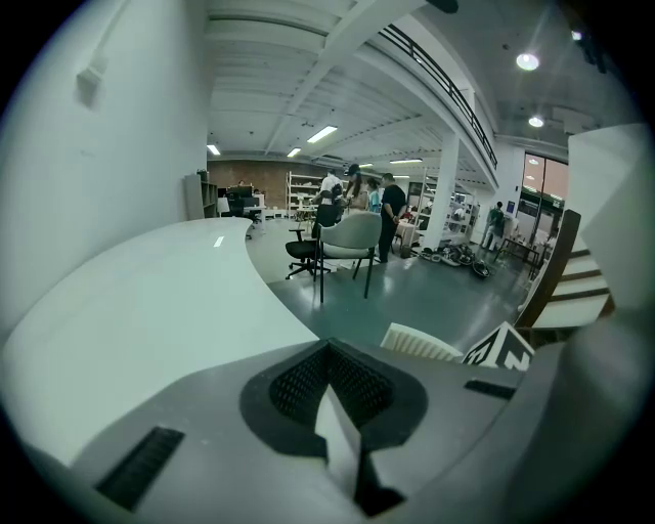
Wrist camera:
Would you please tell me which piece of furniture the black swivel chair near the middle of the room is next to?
Another chair, with a pale back
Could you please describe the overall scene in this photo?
This is a wide-angle view of a large indoor workspace with a high white ceiling, overhead lights and an upper level with a railing. A large white surface curves along the left, and chairs stand on the floor beyond it. A group of people is standing farther back near shelves, and there is a staircase on the right.
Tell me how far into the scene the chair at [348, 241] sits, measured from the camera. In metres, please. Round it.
Approx. 1.07 m.
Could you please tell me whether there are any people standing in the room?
Yes, several people are standing in the room.
